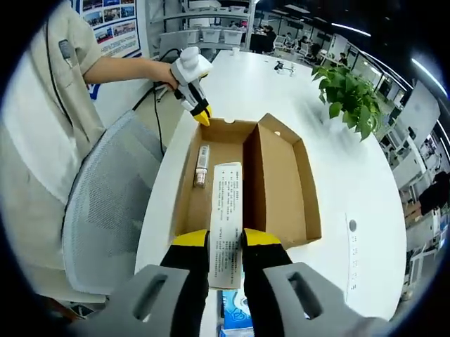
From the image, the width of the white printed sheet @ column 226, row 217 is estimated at 2.7 centimetres.
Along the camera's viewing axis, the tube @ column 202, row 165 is 36.0 centimetres out.
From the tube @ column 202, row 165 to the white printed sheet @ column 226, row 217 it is 25.0 centimetres.
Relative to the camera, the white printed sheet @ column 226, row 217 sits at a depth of 12.2 centimetres.
